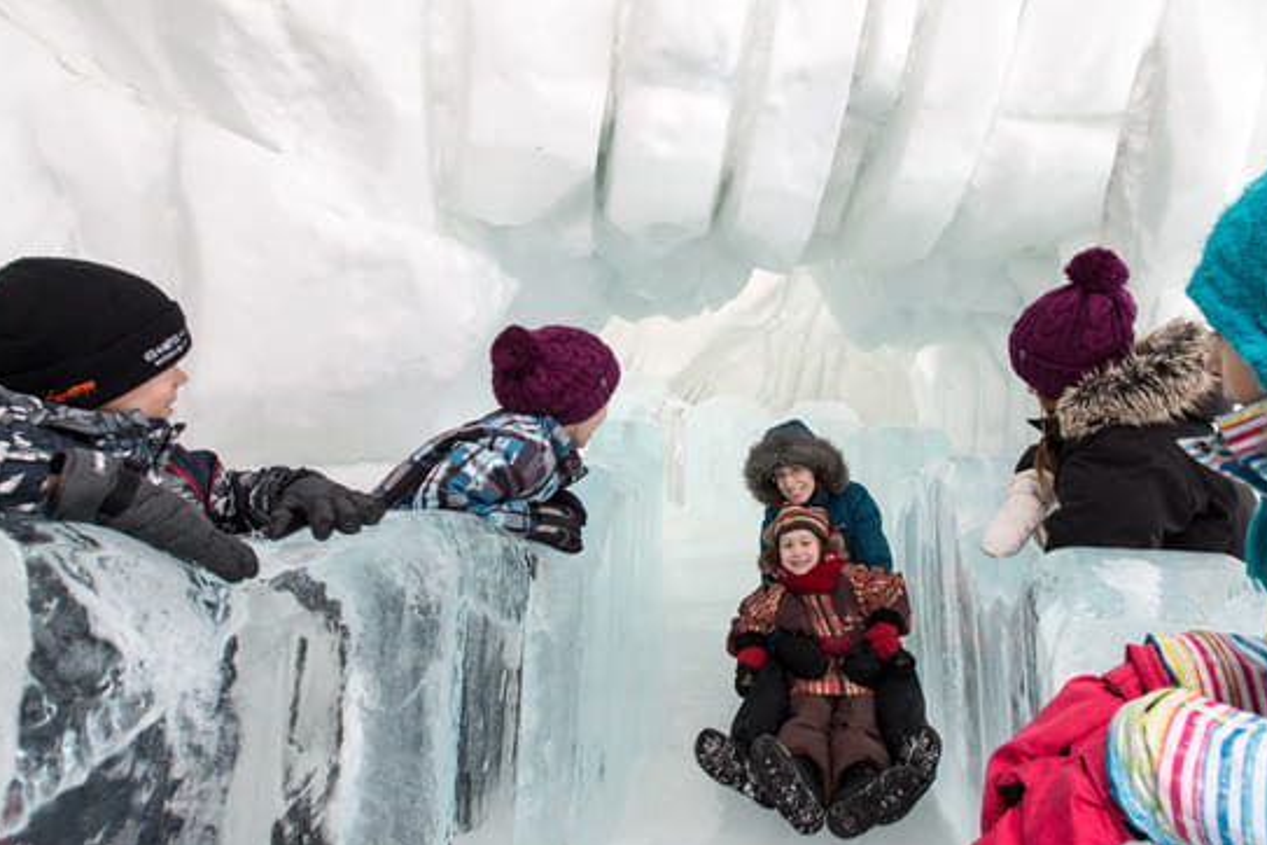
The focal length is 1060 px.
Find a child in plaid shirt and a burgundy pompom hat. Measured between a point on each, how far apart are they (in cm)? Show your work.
Child in plaid shirt: pixel (519, 440), depth ≈ 173.5 cm
Burgundy pompom hat: pixel (1074, 325), depth ≈ 183.6 cm
Gap in the image plane ≈ 95.8 cm
Depth gap = 183.6 − 173.5 = 10.1 cm
Distance = √(gap in the image plane² + depth gap²) = √(95.8² + 10.1²) = 96.3 cm
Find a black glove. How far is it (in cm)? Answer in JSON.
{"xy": [143, 512], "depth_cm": 98.8}
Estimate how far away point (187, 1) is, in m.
1.721
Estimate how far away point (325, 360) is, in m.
1.867
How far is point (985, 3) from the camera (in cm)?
200.5
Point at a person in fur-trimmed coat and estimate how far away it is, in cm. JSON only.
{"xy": [864, 540], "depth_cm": 250.0}
